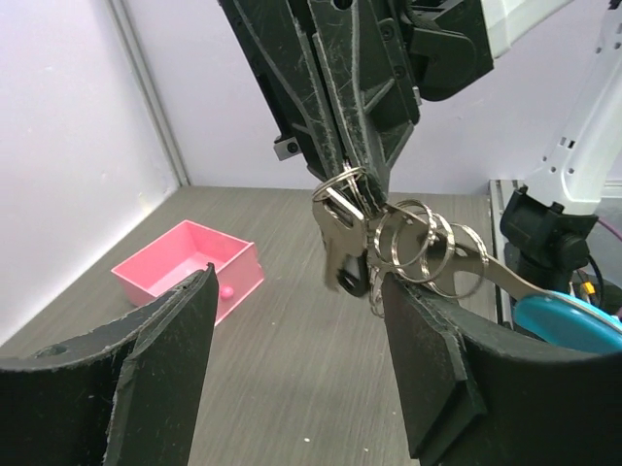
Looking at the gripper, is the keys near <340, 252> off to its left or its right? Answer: I'm going with right.
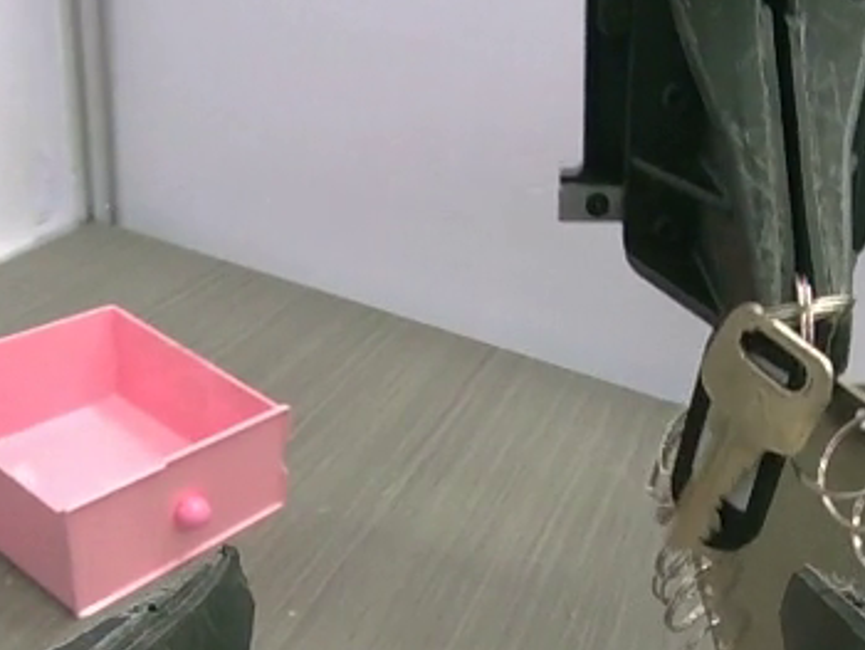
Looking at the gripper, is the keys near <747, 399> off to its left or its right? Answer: I'm going with right.
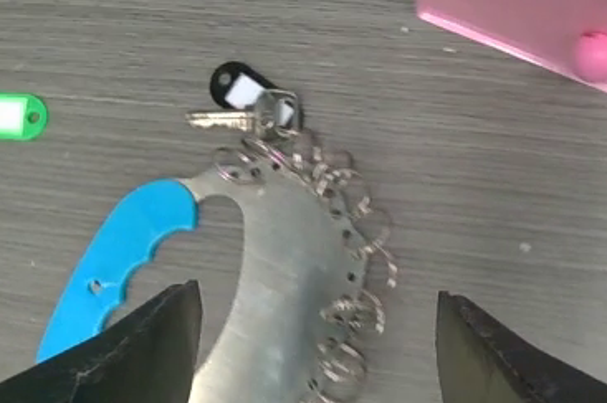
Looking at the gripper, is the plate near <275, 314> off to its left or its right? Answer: I'm going with left.
